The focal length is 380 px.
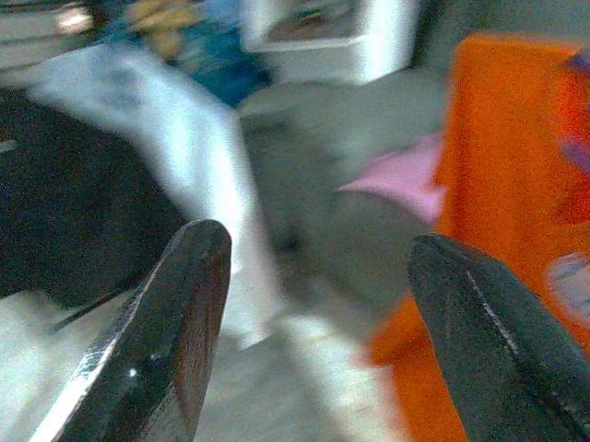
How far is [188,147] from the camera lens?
621 mm

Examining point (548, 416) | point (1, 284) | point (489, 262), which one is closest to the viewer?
point (548, 416)

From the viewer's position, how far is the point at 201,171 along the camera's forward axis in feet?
2.082

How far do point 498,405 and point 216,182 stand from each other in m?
0.606

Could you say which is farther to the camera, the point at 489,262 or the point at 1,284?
the point at 1,284

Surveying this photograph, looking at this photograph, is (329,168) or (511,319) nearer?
(511,319)

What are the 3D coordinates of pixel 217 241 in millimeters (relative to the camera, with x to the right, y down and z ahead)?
(-19, 5, 86)

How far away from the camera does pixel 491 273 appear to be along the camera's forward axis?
0.238 feet

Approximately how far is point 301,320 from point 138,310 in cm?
101.1

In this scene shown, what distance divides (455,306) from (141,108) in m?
0.635

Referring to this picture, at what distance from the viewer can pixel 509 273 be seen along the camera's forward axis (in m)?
0.073

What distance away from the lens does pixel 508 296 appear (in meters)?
0.067

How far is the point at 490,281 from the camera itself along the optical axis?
2.78 inches

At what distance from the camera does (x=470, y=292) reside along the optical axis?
0.071 metres

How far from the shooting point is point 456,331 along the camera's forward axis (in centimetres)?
7.6

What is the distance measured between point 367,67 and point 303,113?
22.5 centimetres

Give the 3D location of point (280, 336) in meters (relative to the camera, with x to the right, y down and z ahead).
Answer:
(-0.046, 0.312, 1.002)

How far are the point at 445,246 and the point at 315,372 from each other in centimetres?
91.5

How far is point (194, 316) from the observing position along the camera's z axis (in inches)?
2.61

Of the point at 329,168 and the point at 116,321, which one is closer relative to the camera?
the point at 116,321

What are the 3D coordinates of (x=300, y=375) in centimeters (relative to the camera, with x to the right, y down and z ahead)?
(0.8, 38.2, 92.0)

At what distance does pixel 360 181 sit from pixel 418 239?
2.451 feet

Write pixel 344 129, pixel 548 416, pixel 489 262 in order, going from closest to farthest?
pixel 548 416 → pixel 489 262 → pixel 344 129
